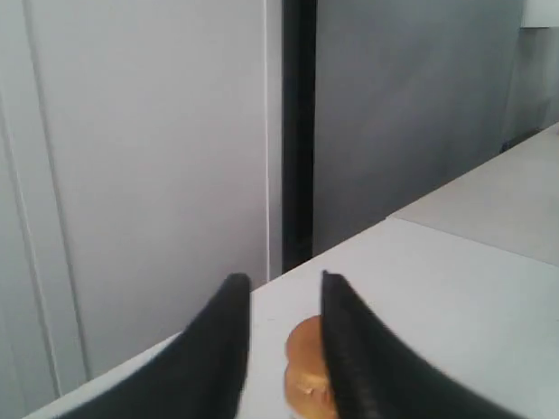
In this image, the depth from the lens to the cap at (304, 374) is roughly 7.8 in.
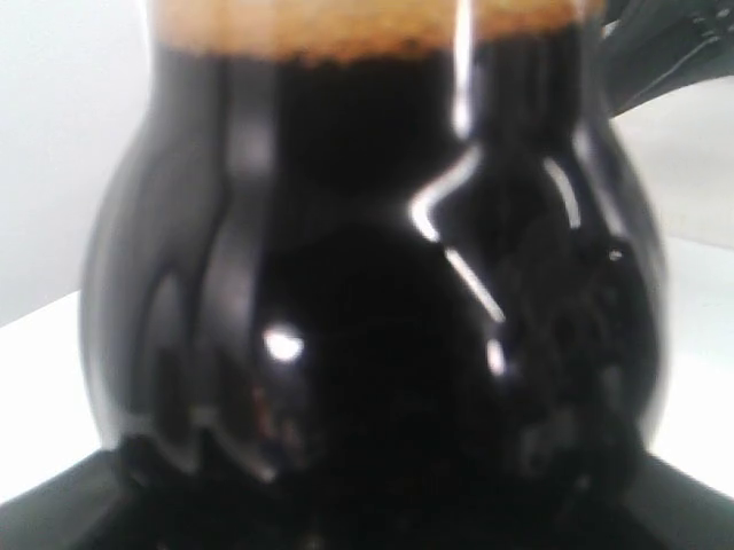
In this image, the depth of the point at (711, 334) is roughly 18.4 in.
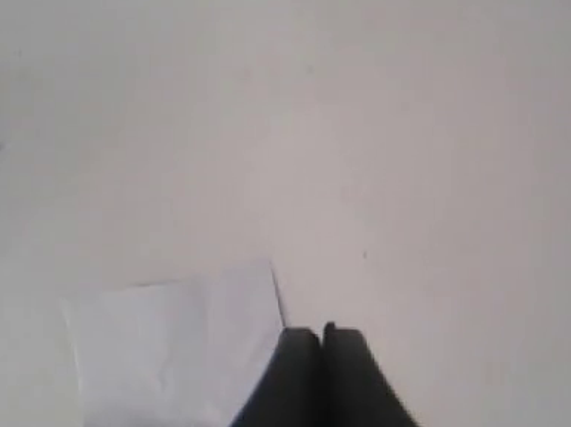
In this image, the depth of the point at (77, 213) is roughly 13.1 in.
